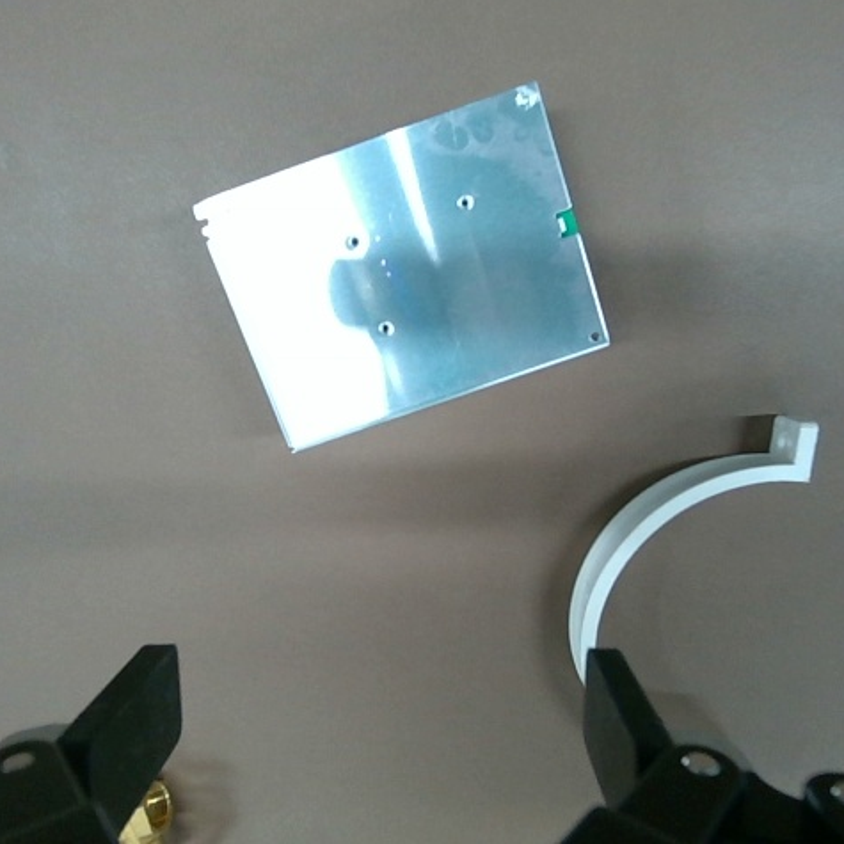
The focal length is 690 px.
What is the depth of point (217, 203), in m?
0.245
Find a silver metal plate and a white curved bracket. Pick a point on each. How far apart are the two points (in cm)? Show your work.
Silver metal plate: pixel (406, 270), depth: about 25.2 cm
White curved bracket: pixel (788, 462), depth: about 28.9 cm
Gap in the image plane: about 17.6 cm
Depth gap = 28.9 - 25.2 = 3.7 cm
Total distance = sqrt(gap in the image plane^2 + depth gap^2) = sqrt(17.6^2 + 3.7^2) = 18.0 cm
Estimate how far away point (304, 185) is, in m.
0.244
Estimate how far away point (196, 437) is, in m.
0.306
